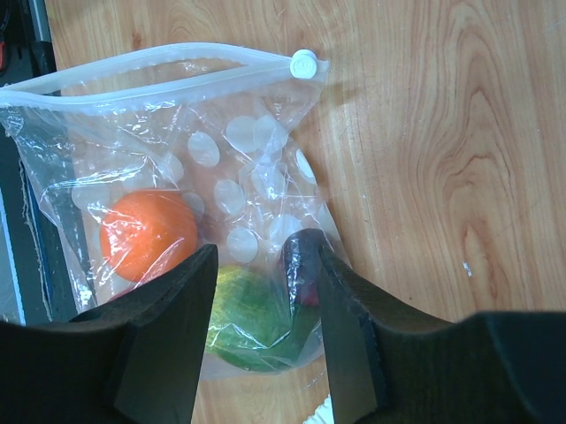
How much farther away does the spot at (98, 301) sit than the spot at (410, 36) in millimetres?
141

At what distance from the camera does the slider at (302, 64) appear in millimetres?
203

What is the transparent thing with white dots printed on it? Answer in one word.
Bag

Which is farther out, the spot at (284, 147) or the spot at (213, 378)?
spot at (213, 378)

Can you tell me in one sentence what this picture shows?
Two dark gripper fingers reach over a clear zip bag with white dots, holding an orange round item, a green item and a dark purple item, on a wood-grain surface.

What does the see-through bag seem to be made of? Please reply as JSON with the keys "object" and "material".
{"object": "bag", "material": "plastic"}

